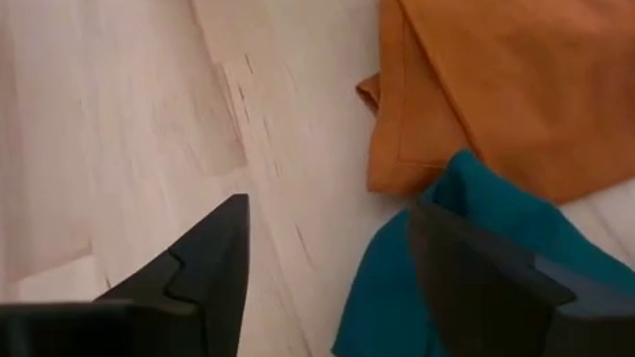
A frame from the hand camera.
Along the approach direction, how far must the gripper still advance to reach the orange cloth at (551,77)?
4.1 in
Along the approach direction, how far must the gripper still advance to reach the dark green cloth at (387,345)?
1.9 in
How much up-down offset separates the orange cloth at (551,77) from the TCP's approach line in the tool frame?
Up 0.5 in
Is the dark green cloth at (387,345) on the gripper's right or left side?
Right
Relative to the hand, does the orange cloth at (551,77) fall on the left or right?
Right
